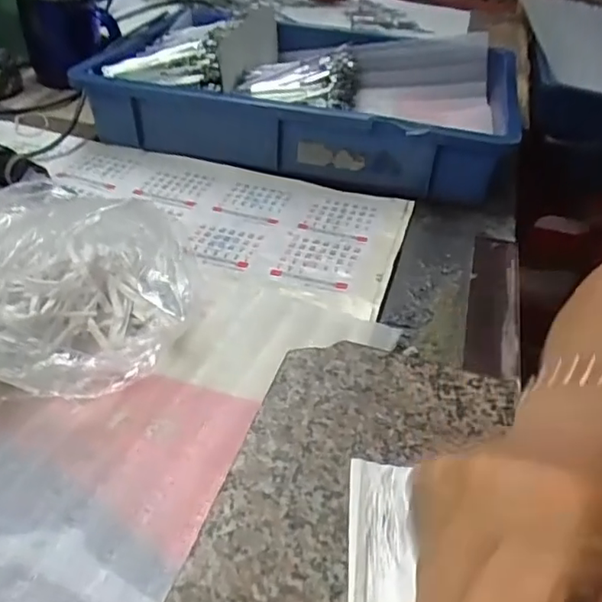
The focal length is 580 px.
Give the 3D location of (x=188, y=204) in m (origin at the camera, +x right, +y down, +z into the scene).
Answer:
(-0.104, -0.090, 0.535)

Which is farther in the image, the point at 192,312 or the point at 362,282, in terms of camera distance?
the point at 362,282

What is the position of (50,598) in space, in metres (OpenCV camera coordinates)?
(-0.111, 0.132, 0.257)

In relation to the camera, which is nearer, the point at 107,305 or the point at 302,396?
the point at 302,396

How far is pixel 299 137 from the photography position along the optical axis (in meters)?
0.547

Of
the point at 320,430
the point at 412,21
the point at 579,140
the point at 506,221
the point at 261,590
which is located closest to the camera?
the point at 261,590

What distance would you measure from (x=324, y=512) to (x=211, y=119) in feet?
1.333

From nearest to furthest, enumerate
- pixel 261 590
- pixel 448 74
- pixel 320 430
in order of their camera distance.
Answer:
pixel 261 590 < pixel 320 430 < pixel 448 74

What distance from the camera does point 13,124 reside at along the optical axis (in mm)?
644

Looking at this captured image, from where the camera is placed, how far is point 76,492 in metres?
0.296

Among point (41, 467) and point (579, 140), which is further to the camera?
point (579, 140)

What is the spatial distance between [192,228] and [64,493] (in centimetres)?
26.2

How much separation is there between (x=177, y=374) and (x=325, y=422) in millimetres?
109

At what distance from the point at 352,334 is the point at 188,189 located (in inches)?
9.91

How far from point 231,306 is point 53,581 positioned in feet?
0.680

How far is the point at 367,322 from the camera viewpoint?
1.317ft

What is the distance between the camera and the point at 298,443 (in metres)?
0.291

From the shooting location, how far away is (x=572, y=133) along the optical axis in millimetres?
845

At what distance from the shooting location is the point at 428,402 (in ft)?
1.035

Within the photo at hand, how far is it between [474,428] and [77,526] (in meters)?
0.206

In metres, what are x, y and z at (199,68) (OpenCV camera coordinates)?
(-0.105, -0.241, 0.597)

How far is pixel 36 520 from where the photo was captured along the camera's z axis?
28.6cm

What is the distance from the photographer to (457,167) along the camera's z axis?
0.512 meters
